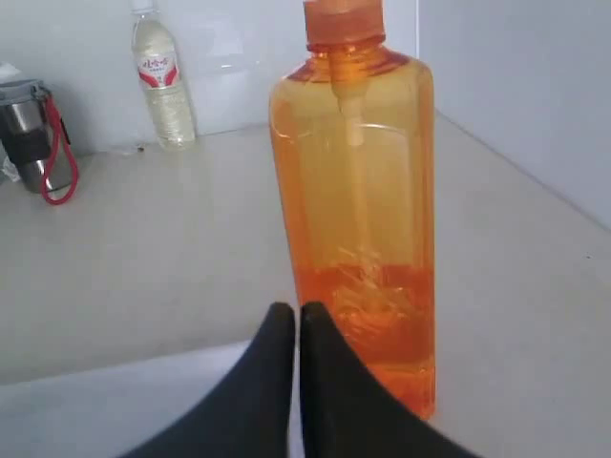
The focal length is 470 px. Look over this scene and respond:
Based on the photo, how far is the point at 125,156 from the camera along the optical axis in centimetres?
79.5

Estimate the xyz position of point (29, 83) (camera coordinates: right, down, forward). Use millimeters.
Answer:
(-393, -179, 680)

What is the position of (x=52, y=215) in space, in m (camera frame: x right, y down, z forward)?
(-0.328, 0.008, 0.617)

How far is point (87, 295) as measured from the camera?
1.465ft

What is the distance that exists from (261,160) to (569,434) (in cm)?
52.8

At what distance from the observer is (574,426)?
10.60 inches

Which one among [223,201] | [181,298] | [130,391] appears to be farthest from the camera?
[223,201]

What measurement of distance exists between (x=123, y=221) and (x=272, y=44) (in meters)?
0.399

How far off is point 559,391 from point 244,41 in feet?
2.219

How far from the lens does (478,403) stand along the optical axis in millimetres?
290

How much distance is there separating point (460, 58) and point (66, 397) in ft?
2.009

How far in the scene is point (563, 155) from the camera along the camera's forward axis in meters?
0.483

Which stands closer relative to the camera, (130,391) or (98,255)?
(130,391)

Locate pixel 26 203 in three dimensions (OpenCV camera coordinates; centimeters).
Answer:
(-38.5, -0.7, 65.8)

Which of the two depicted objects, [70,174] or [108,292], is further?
[70,174]

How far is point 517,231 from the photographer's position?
0.453 meters

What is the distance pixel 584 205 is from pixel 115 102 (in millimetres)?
699

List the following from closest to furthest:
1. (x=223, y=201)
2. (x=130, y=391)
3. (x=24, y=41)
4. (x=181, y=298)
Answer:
(x=130, y=391) → (x=181, y=298) → (x=223, y=201) → (x=24, y=41)

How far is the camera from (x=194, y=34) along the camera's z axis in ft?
2.506

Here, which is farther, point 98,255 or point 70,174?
point 70,174

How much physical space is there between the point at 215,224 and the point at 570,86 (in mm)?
392

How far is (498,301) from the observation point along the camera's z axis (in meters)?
0.369

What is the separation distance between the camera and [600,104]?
1.363ft
